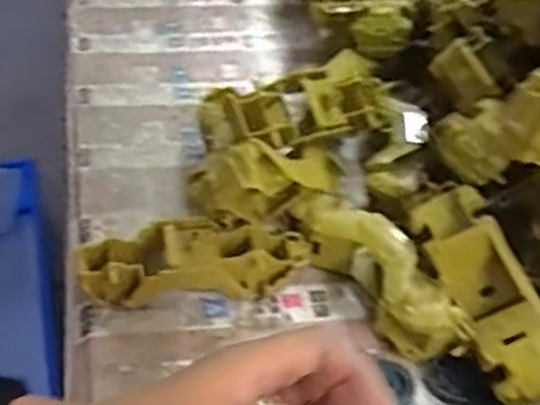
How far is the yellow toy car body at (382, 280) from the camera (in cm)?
55.5
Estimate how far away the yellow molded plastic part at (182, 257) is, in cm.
56.7
